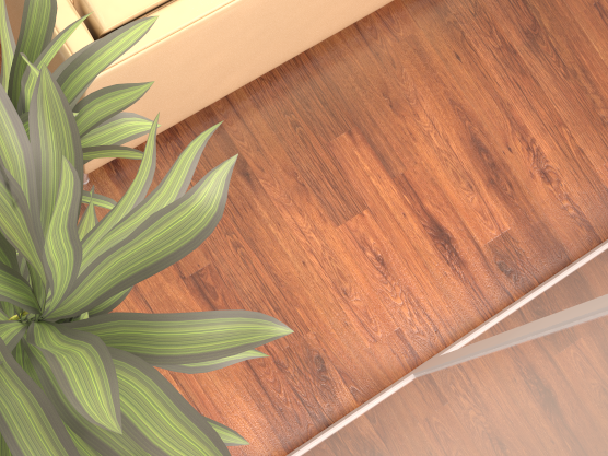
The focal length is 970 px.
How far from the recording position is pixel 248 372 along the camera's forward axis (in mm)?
2877

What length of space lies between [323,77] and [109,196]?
79 cm

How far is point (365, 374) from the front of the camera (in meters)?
2.96

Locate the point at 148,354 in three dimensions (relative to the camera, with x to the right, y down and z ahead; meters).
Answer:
(-0.18, 0.14, 1.09)

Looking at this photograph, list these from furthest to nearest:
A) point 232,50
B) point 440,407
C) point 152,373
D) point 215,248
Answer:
point 215,248
point 232,50
point 440,407
point 152,373

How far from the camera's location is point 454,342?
9.86ft

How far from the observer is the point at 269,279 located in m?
2.97

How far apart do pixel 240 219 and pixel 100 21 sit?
3.11 feet

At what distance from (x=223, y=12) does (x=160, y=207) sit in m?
1.23

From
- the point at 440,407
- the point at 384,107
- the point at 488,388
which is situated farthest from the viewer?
the point at 384,107

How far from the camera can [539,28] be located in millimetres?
3396

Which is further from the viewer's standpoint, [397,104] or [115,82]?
[397,104]

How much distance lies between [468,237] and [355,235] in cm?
37

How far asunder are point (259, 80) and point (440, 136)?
2.00 ft

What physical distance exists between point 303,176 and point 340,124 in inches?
8.6

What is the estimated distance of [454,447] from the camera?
1.44 m

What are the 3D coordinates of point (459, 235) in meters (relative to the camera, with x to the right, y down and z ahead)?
(0.50, 0.03, 3.14)

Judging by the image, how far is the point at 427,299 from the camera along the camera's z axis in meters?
3.06

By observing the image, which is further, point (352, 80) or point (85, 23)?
point (352, 80)

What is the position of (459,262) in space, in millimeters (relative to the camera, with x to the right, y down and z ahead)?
(495, 114, 3117)

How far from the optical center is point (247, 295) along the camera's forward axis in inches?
116

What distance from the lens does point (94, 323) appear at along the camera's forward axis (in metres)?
1.11
